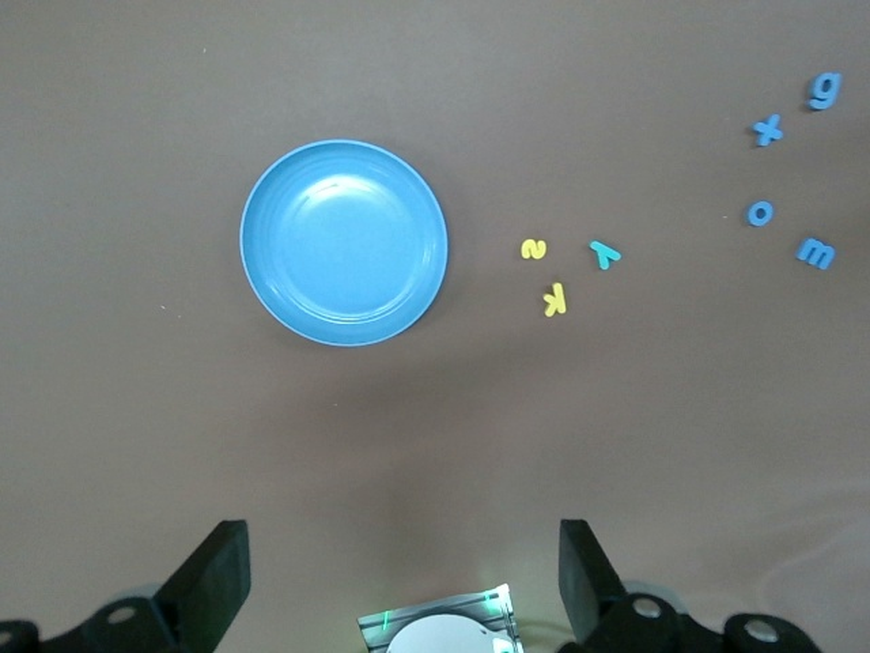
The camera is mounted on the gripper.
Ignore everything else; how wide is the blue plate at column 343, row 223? 196 millimetres
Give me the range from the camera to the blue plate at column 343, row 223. 517 millimetres
